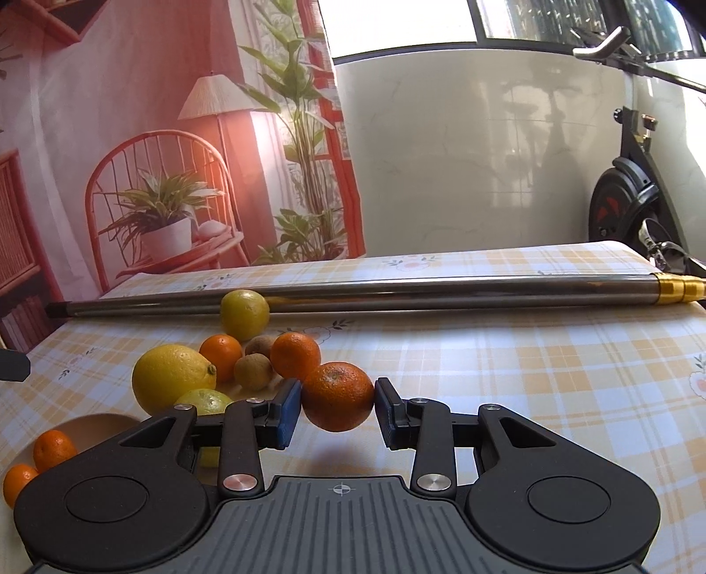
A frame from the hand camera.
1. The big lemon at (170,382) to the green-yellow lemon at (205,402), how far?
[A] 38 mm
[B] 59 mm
[A] 38 mm
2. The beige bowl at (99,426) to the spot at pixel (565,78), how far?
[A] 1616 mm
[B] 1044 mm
[A] 1616 mm
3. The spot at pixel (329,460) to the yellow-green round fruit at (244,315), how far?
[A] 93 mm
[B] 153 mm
[B] 153 mm
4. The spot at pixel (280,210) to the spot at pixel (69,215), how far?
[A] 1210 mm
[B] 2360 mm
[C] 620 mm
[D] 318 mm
[C] 620 mm
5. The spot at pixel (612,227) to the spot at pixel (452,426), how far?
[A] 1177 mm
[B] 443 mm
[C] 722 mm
[A] 1177 mm
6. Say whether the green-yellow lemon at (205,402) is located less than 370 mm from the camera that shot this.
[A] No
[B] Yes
[B] Yes
